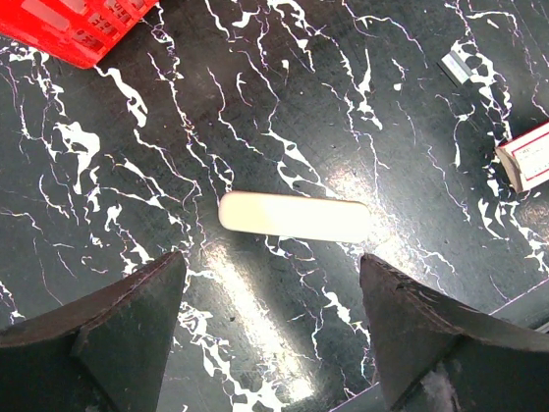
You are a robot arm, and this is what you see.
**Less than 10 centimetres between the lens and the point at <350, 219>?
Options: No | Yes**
No

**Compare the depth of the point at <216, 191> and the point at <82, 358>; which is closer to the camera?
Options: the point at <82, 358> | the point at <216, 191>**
the point at <82, 358>

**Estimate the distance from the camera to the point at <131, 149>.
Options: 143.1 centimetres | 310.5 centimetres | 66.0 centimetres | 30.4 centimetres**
30.4 centimetres

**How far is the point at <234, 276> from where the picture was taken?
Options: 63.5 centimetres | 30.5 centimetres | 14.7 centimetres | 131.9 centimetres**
30.5 centimetres

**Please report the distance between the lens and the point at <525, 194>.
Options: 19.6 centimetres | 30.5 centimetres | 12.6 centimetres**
30.5 centimetres

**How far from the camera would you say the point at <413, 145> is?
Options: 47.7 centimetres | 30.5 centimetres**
30.5 centimetres

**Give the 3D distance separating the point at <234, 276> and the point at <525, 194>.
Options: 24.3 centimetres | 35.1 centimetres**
24.3 centimetres

